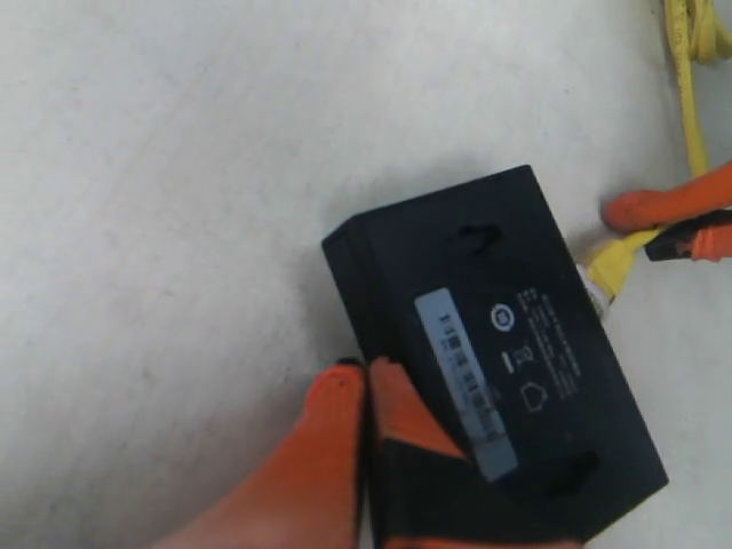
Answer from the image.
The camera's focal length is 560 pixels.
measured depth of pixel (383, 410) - 9.3 cm
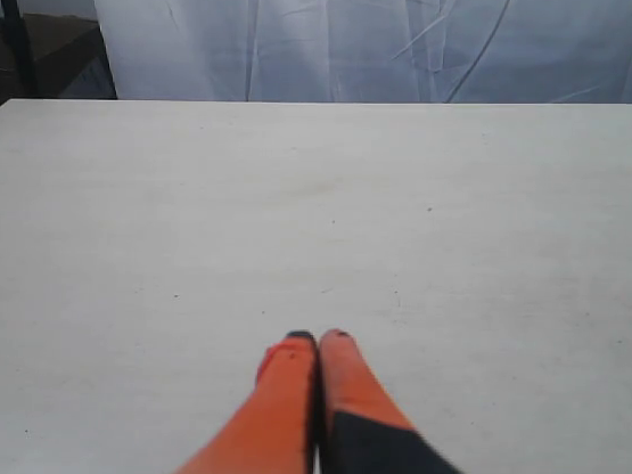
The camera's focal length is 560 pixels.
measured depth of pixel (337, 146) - 58.1 cm
